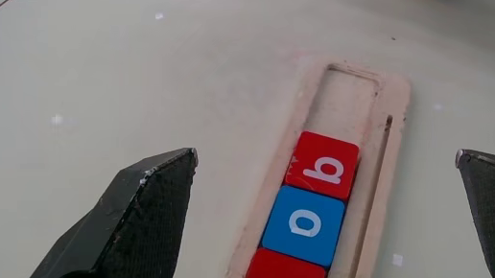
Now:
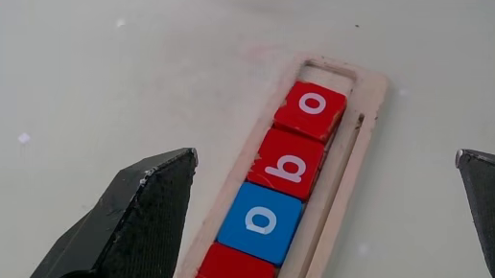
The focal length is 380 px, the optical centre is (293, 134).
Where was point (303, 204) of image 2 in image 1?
[345, 205]
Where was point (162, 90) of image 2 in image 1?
[184, 95]
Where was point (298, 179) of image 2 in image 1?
[338, 181]
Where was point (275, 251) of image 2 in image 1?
[323, 253]
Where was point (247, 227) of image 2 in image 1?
[292, 230]
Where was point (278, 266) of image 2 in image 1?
[327, 268]
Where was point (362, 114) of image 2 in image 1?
[390, 116]
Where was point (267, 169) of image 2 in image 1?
[305, 171]
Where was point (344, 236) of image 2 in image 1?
[387, 236]
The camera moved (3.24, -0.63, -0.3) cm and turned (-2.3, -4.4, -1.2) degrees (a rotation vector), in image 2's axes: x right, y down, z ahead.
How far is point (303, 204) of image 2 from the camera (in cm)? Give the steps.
Match in image 1: (345, 205)
Lens distortion: small
Without the rotation = (345, 205) rotated by (2.3, 4.4, 1.2) degrees = (373, 192)
Parallax in x = 373 - 303 = 70 px
Pixels from centre = 373 - 293 = 80 px
Depth = (focal length × move right - pixels from centre × move ahead) / parallax = (380 × 3.24 - 80 × (-0.3)) / 70 = (1231.2 - (-24)) / 70 = 1255.2 / 70 = 17.9 cm
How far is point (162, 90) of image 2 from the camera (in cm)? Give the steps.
Match in image 1: (184, 95)
Lens distortion: small
Without the rotation = (184, 95) rotated by (2.3, 4.4, 1.2) degrees = (215, 78)
Parallax in x = 215 - 162 = 53 px
Pixels from centre = 215 - 293 = -78 px
Depth = (focal length × move right - pixels from centre × move ahead) / parallax = (380 × 3.24 - (-78) × (-0.3)) / 53 = (1231.2 - 23.4) / 53 = 1207.8 / 53 = 22.8 cm
